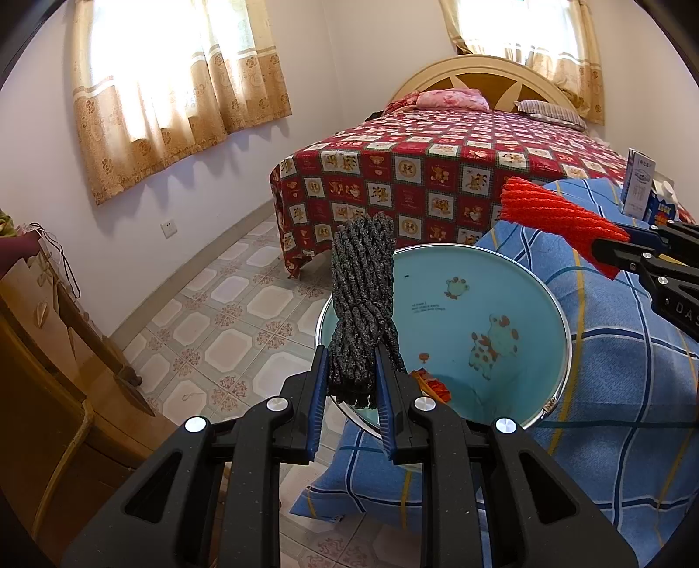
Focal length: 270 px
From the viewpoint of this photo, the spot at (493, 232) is 16.9 in away.
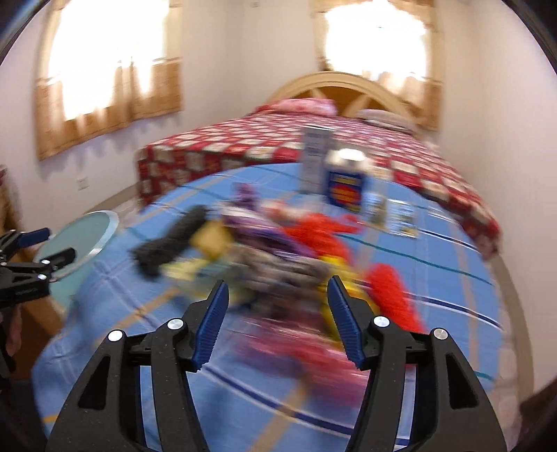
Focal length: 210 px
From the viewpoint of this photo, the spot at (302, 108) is 74.7 in away.
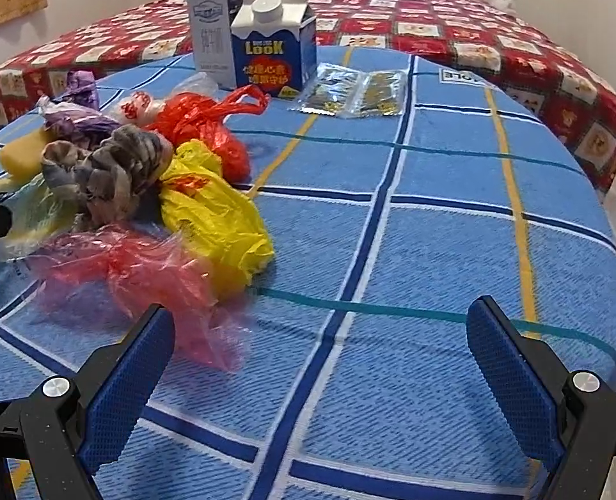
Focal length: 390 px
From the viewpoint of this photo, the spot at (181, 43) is 25.6 in away.
